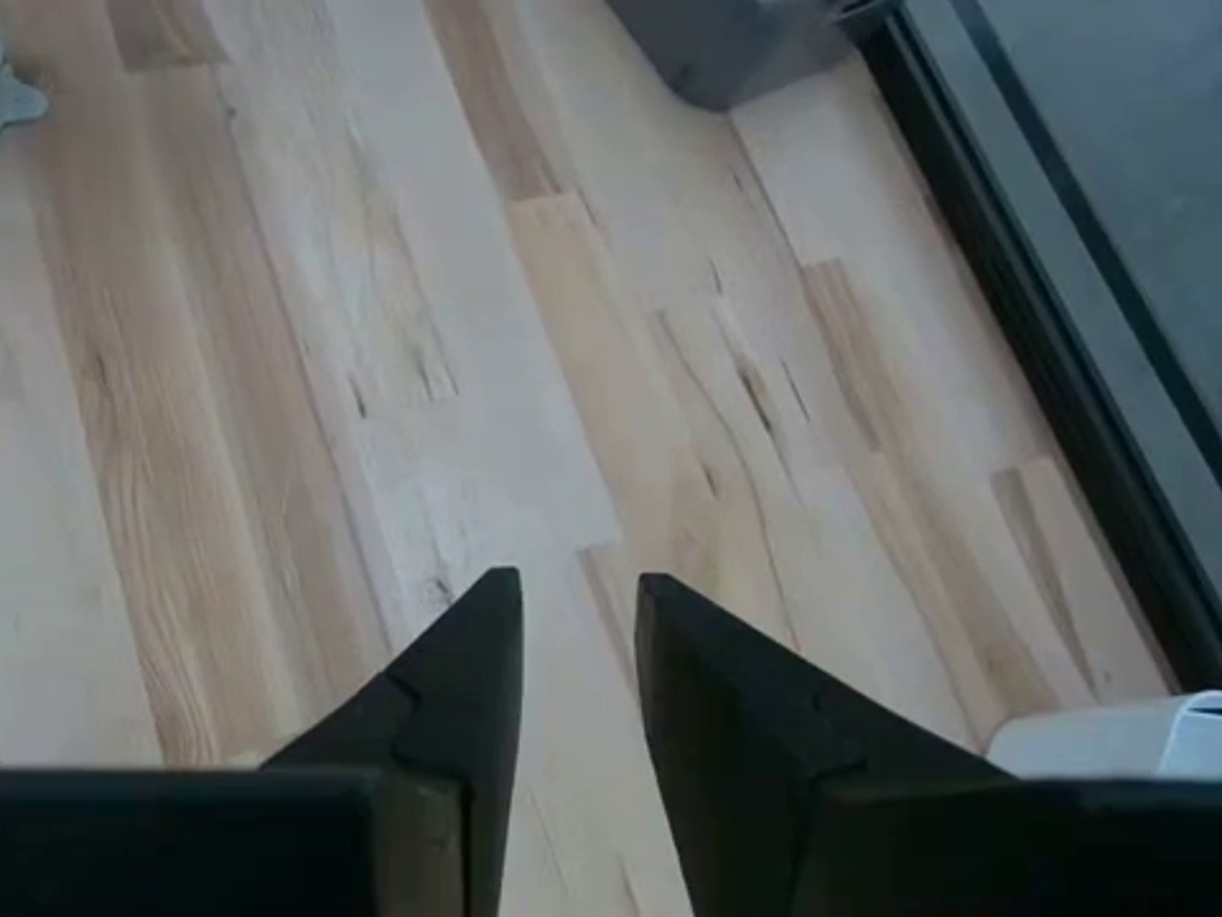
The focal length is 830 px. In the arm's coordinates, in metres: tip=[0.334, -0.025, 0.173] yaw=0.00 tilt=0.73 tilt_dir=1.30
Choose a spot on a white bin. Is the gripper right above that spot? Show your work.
White bin: pixel (1218, 734)
Going straight down, the gripper lands at: (400, 695)
Error right in the picture ≈ 0.285 m
Error up in the picture ≈ -0.011 m
Picture right, in the arm's axes = (cos(yaw), sin(yaw)) = (cos(0.00), sin(0.00)) = (1.000, 0.000)
Picture up, in the arm's axes = (-sin(yaw), cos(yaw)) = (0.000, 1.000)
Move = error right · picture right + error up · picture up = 0.285 · (1.000, 0.000) + (-0.011) · (0.000, 1.000) = (0.285, -0.011) m
New position = tip + move = (0.334, -0.025) + (0.285, -0.011) = (0.619, -0.036) m
Distance to move = √(0.285² + (-0.011)²) = 0.285 m
Lined up (within 0.02 m)? 0.285 ≥ 0.02, so no
